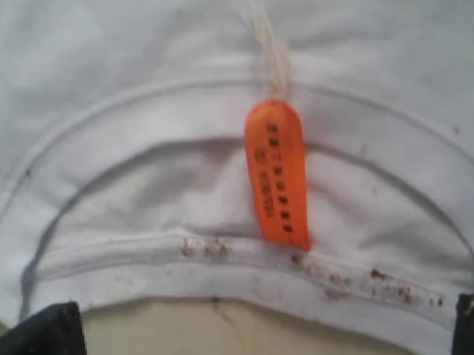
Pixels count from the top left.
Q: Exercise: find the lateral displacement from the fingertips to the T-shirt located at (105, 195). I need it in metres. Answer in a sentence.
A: To line the gripper up with the T-shirt, it needs to move 0.056m to the left.
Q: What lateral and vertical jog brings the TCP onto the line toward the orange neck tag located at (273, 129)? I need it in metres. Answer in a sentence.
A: You point straight at the orange neck tag after moving 0.002m to the right and 0.046m up.
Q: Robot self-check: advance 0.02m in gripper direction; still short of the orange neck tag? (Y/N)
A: Y
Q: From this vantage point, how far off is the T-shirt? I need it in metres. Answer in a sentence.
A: The depth of the T-shirt is 0.165m.
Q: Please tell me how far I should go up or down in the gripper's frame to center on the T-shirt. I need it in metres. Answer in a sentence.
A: According to the wrist camera, the T-shirt sits relative to the claw's center line at 0.018m up.
